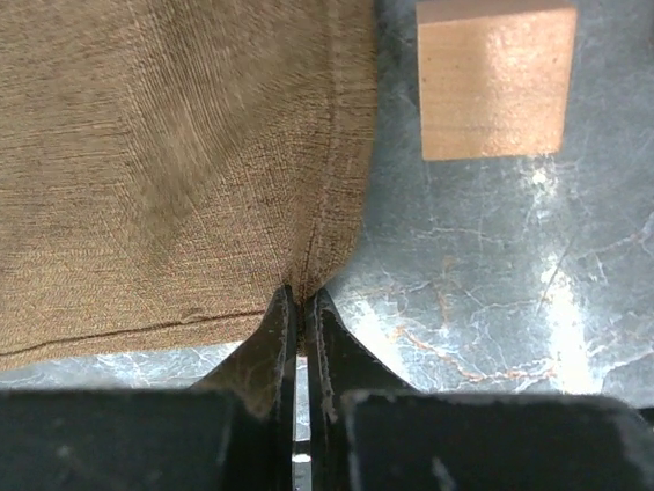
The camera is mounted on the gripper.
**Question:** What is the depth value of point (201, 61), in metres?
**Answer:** 0.115

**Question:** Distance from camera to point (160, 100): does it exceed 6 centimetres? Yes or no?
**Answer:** yes

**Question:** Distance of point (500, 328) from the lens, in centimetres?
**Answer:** 14.9

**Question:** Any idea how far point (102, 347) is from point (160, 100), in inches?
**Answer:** 4.0

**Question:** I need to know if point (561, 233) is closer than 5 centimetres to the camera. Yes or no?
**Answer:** no

